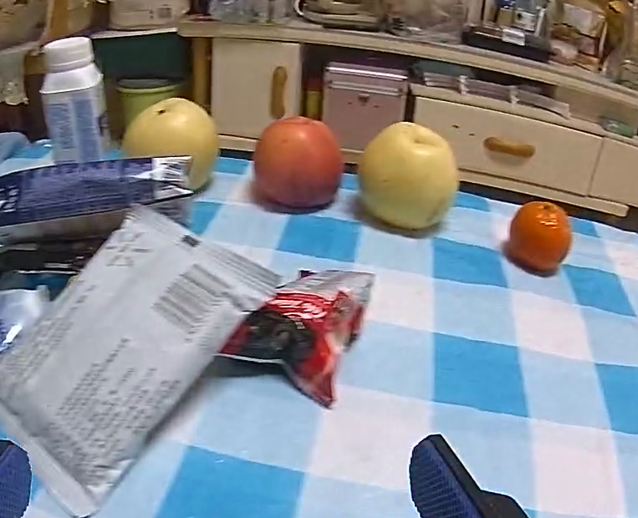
Comparing the red wrapper at (300,330) and the spot at pixel (145,27), the smaller distance from the camera belongs to the red wrapper at (300,330).
Comparing the packet at (129,347) and the spot at pixel (42,75), the smaller distance from the camera belongs to the packet at (129,347).
Comparing the spot at pixel (604,272) and the spot at pixel (151,422), the smaller distance from the camera belongs to the spot at pixel (151,422).
Comparing the spot at pixel (48,86) and the spot at pixel (206,478), the smaller distance from the camera belongs to the spot at pixel (206,478).
